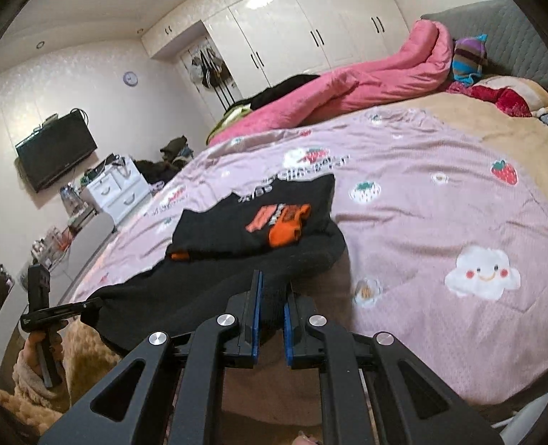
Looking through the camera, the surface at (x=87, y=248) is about one thousand one hundred fifty-six millimetres away.
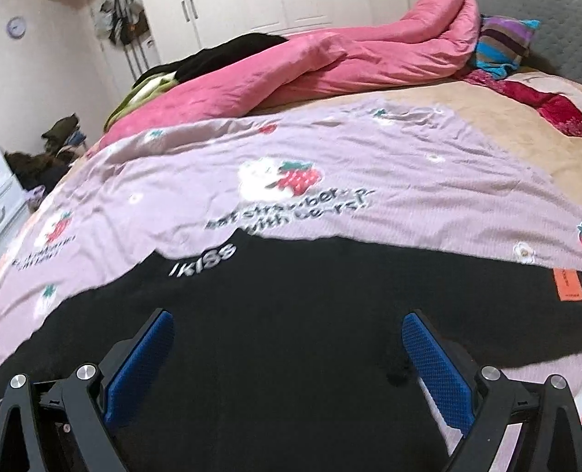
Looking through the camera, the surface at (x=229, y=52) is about eight hundred sixty-three millimetres away.
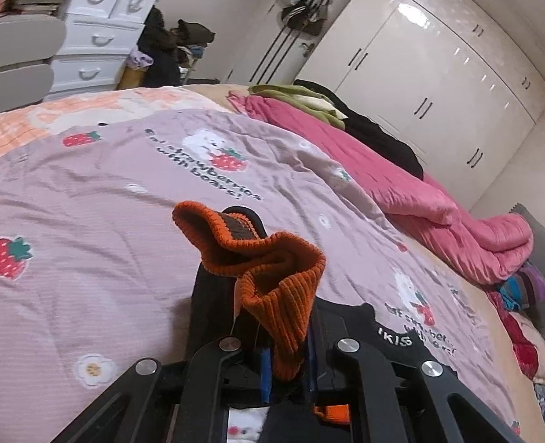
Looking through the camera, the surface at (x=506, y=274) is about one thousand ninety-two millimetres away.
